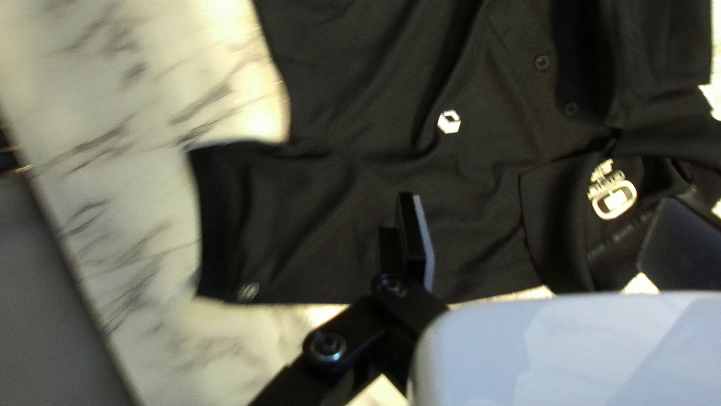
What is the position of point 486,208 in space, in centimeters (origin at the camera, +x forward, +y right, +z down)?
(39.2, 11.9, -0.5)

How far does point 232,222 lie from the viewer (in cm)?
40.2

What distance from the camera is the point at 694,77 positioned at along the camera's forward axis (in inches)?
12.99

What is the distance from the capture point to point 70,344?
41.7 cm

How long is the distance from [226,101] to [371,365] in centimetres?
34.8

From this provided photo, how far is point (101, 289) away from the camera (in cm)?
43.1

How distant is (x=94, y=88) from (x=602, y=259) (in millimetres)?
515

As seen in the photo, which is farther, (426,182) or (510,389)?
(426,182)

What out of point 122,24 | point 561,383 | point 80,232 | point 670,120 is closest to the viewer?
point 561,383

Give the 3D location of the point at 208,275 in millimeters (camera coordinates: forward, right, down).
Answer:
(414, -157, 64)

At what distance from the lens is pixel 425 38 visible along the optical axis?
0.366 meters

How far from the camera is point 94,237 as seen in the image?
42.0 cm

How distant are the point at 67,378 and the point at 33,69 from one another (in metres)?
0.304

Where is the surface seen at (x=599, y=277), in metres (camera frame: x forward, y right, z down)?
(0.391, 0.229, 0.062)

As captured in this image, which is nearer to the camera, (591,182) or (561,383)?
(561,383)

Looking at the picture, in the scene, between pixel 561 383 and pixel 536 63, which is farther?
pixel 536 63

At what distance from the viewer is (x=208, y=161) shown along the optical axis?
1.292 ft

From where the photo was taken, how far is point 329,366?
0.088 meters

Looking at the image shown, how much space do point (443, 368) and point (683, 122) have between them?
0.397 meters

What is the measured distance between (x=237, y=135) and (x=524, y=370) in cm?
37.3

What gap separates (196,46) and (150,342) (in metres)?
0.313

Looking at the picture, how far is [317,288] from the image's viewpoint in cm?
41.0

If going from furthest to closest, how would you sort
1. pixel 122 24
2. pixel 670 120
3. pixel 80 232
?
pixel 80 232 → pixel 122 24 → pixel 670 120
